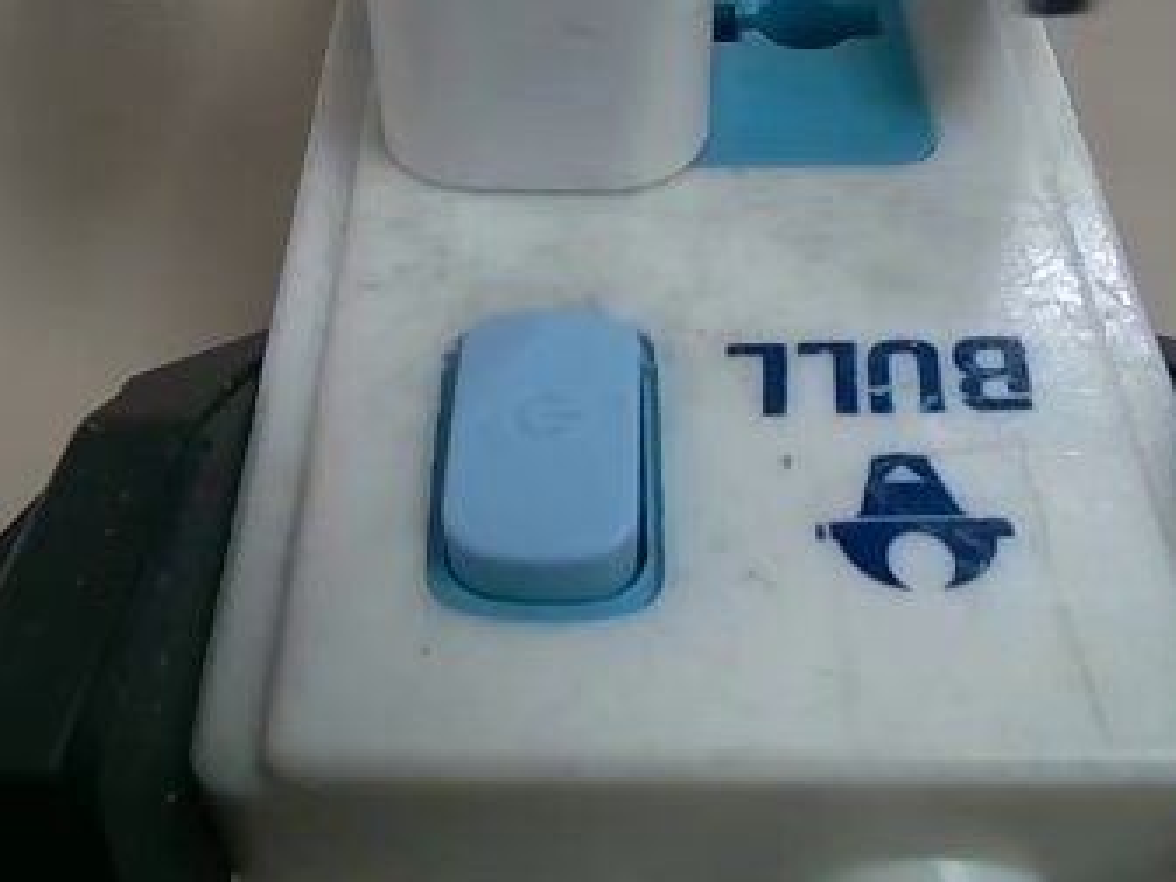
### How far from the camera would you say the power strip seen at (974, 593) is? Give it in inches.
The camera is 3.0 in from the power strip seen at (974, 593).

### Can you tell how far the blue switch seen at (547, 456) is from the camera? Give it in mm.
79 mm from the camera.

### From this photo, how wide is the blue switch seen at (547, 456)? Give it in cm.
Maybe 1.2 cm.

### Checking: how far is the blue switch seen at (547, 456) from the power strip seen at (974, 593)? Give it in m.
It's about 0.025 m.

